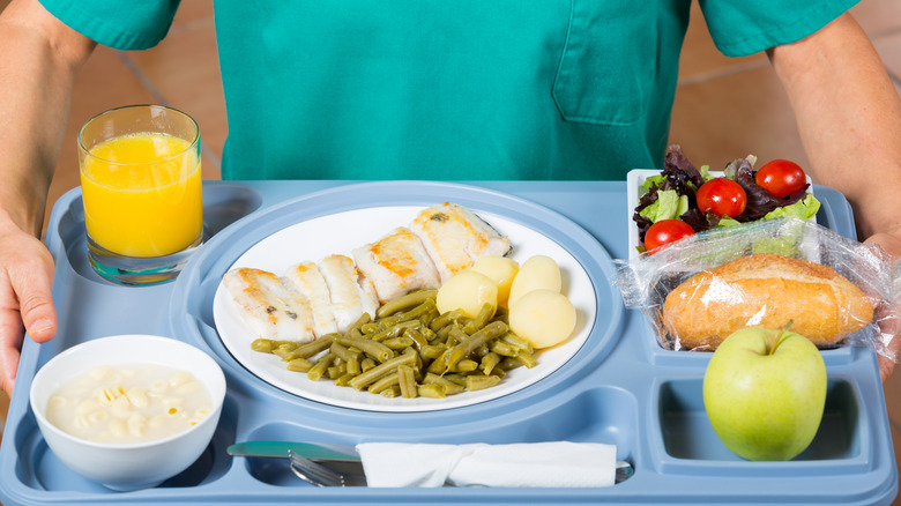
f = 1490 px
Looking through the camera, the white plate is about 39.0 inches away.
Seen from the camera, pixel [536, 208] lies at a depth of 39.2 inches.
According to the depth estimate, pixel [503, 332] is 34.7 inches from the camera.
